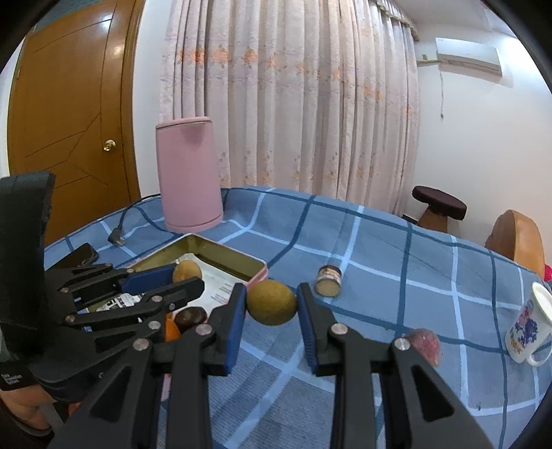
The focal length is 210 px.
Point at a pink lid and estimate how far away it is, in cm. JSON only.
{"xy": [186, 119], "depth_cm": 31.8}
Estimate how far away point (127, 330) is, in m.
0.087
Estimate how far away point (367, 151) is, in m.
1.501
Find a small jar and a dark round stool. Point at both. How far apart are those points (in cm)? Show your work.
Small jar: at (328, 279), depth ≈ 25.6 cm
Dark round stool: at (443, 206), depth ≈ 139.0 cm
Gap in the image plane ≈ 150.9 cm
Depth gap = 139.0 − 25.6 = 113.4 cm
Distance = √(gap in the image plane² + depth gap²) = √(150.9² + 113.4²) = 188.8 cm
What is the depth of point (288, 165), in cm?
123.8
